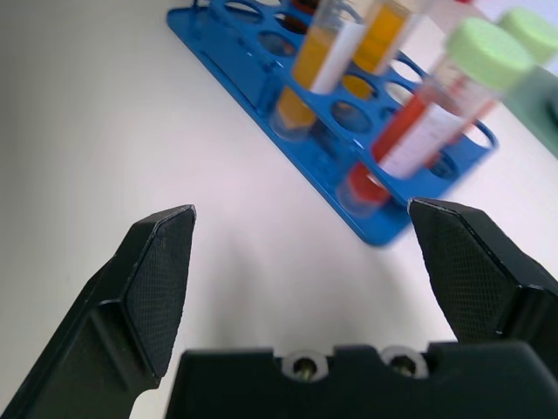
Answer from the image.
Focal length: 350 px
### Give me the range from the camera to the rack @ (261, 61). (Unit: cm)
~21.4 centimetres

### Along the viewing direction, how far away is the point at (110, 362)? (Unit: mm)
~61 millimetres

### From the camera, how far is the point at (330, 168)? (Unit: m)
~0.221 metres

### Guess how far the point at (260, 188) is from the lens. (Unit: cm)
~20.3 centimetres

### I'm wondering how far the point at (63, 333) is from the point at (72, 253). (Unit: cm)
~10.5 centimetres

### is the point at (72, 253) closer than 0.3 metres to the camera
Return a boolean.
true

